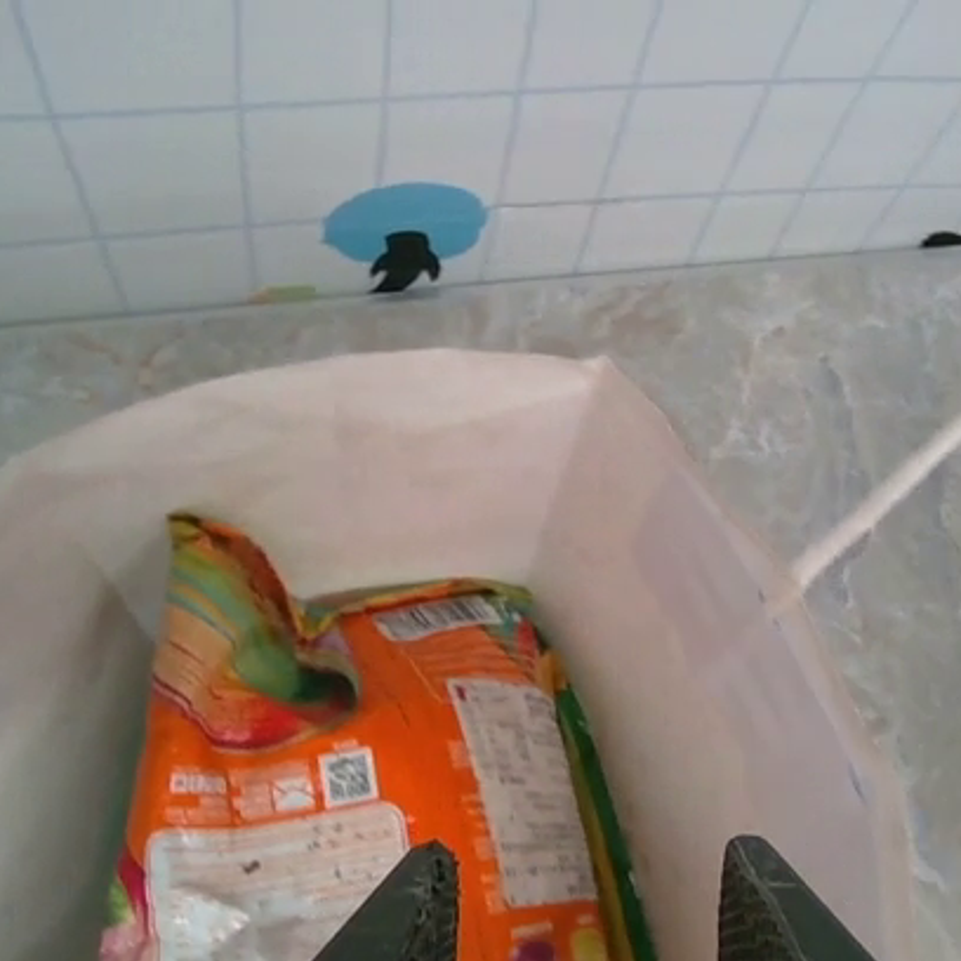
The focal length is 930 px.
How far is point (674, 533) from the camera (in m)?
0.193
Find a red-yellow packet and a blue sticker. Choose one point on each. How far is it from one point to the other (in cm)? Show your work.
Red-yellow packet: pixel (330, 731), depth: about 21.4 cm
Blue sticker: pixel (399, 229), depth: about 50.8 cm
Difference in the image plane: about 22.9 cm
Depth difference = 50.8 - 21.4 = 29.4 cm
Total distance = sqrt(difference in the image plane^2 + depth difference^2) = sqrt(22.9^2 + 29.4^2) = 37.3 cm
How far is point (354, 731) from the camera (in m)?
0.216
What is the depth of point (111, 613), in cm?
21.8
